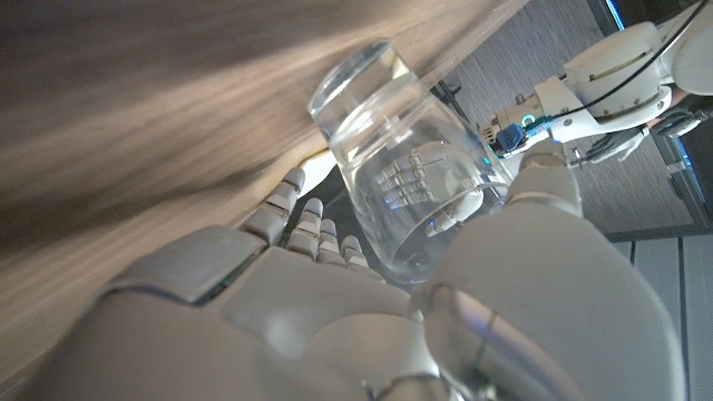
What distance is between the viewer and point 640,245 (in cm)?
170.6

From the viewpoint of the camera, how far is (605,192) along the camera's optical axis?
5.688ft

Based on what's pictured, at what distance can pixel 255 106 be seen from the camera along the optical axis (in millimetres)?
98

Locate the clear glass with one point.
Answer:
[401, 177]

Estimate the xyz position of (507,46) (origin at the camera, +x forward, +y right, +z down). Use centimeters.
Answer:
(166.8, 98.7, -101.6)

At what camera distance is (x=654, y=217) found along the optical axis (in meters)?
1.771

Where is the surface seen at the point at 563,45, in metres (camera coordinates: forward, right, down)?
(1.601, 1.308, -0.982)

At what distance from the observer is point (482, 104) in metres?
1.851

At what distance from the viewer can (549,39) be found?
5.264 ft

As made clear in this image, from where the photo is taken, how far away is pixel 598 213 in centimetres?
181.2

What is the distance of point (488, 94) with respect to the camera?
1.816 metres
